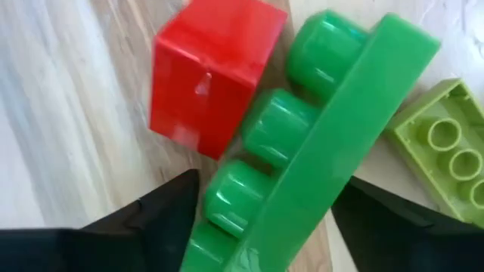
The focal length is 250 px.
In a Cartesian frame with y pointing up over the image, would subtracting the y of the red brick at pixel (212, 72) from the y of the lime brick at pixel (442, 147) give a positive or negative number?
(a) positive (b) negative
b
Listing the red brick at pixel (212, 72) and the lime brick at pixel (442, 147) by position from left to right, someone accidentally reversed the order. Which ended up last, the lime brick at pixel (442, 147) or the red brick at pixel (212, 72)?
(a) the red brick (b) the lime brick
a
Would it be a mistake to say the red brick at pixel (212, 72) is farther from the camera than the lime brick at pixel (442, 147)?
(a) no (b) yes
b
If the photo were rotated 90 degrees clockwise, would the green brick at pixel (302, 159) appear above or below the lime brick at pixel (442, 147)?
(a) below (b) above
b
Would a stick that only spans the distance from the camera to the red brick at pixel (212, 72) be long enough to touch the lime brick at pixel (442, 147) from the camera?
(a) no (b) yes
a
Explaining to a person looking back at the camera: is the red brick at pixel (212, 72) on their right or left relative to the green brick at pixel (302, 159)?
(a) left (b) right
b
